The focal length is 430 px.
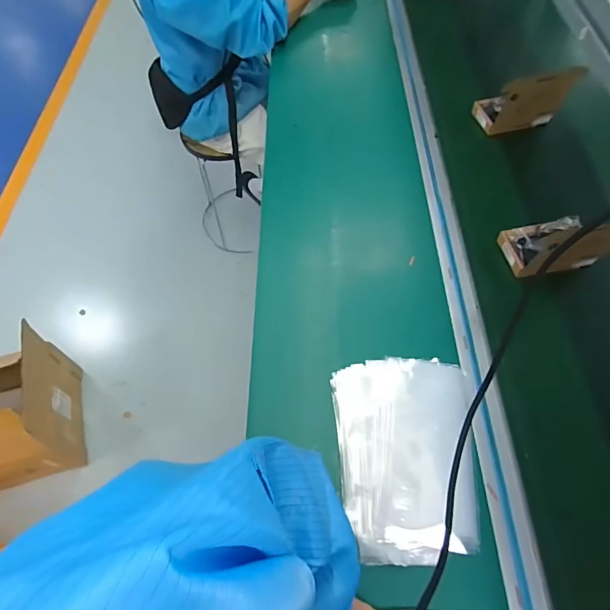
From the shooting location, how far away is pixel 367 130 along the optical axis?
91.2 centimetres

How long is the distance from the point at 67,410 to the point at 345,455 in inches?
41.80

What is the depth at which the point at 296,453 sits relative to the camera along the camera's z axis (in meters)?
0.315

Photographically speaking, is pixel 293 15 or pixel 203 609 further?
pixel 293 15

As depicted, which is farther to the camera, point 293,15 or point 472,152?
point 293,15

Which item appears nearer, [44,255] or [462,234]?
[462,234]

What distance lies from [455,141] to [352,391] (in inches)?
23.31

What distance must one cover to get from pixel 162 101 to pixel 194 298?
29.46 inches

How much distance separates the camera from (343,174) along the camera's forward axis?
0.846m

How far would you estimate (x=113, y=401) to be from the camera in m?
1.375

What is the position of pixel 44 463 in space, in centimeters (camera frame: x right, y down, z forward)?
(-70.0, 42.6, 115.3)

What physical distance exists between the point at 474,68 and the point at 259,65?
63.5 cm

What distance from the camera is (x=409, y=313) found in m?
0.679

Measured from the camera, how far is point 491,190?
0.786 m

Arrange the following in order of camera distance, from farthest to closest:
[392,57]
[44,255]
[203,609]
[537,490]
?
1. [44,255]
2. [392,57]
3. [537,490]
4. [203,609]

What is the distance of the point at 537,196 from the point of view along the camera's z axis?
962 millimetres

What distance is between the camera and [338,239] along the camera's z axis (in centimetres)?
75.9

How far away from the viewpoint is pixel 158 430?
1.286 m

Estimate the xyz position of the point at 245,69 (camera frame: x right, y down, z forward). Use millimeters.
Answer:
(-176, -698, 1274)

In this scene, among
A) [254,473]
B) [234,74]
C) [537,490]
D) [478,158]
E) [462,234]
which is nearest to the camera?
[254,473]

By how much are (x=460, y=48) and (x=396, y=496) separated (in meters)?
1.101

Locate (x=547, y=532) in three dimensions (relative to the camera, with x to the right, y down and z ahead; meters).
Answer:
(0.288, 0.270, 0.510)

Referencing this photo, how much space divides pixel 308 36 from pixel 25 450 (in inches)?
50.31
